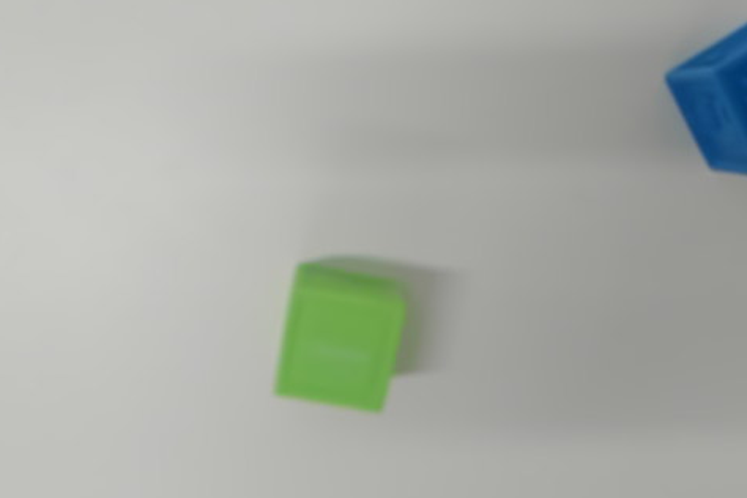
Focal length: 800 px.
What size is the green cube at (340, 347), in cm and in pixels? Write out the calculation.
Physical size ≈ 6.7 cm
Opposite edges: (330, 402), (354, 273)
Size in pixels = √((354 - 330)² + (402 - 273)²) = 131 px
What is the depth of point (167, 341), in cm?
42.7
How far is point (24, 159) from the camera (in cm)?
40.1
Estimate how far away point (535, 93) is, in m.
0.389
